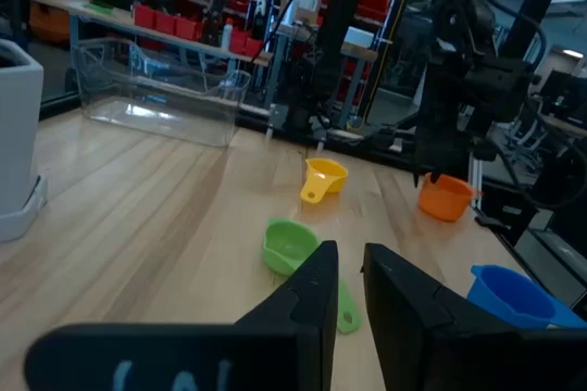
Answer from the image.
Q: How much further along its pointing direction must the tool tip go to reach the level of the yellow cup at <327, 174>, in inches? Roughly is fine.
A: roughly 16 in
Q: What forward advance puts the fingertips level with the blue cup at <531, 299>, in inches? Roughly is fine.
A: roughly 9 in
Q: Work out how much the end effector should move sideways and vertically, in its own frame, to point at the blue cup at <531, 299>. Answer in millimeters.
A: right: 213 mm and down: 174 mm
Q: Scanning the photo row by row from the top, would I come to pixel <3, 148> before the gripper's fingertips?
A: yes
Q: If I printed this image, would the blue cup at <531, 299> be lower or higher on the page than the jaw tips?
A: lower
